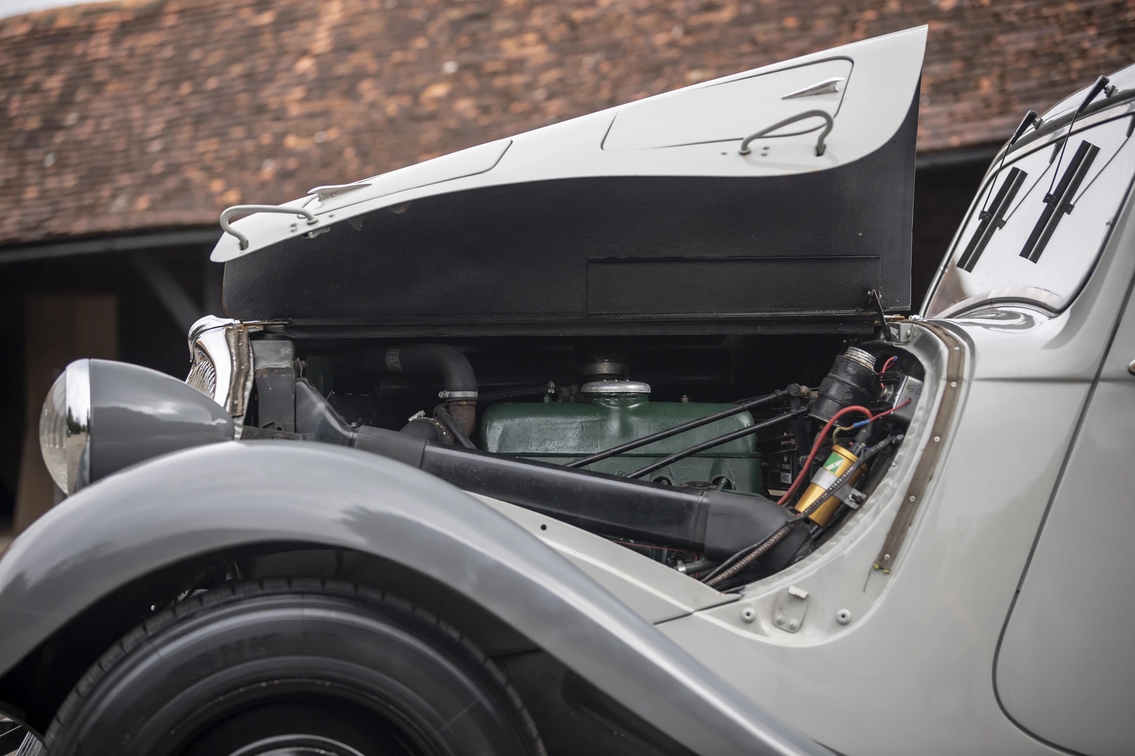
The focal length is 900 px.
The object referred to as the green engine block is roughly 0.45 metres long.
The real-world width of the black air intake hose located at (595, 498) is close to 0.08 metres.
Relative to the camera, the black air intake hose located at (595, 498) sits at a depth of 1.26 metres.
